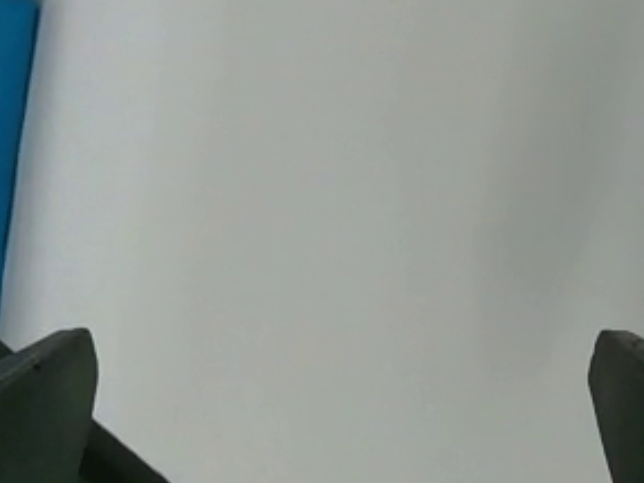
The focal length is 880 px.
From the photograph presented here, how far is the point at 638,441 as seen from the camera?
0.12 metres

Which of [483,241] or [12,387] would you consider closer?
[12,387]

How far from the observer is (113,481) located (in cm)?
50.0

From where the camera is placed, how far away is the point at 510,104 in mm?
317

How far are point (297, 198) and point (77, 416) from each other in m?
0.27

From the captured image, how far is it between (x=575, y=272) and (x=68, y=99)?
1.182 ft

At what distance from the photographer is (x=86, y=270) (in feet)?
1.74

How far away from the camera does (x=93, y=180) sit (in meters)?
0.52

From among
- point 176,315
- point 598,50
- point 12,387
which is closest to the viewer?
point 12,387

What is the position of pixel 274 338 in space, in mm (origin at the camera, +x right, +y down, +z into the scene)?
(-24, 44, 409)

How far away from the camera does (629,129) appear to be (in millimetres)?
285

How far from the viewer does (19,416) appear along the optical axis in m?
0.11

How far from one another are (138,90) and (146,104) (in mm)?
13

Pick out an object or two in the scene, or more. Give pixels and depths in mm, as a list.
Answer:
- table (514, 21): 315 mm

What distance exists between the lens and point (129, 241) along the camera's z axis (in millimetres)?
494

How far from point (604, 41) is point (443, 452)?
0.542 ft

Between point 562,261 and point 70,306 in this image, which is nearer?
point 562,261

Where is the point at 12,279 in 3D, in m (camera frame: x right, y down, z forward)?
(-0.215, 0.025, 0.598)
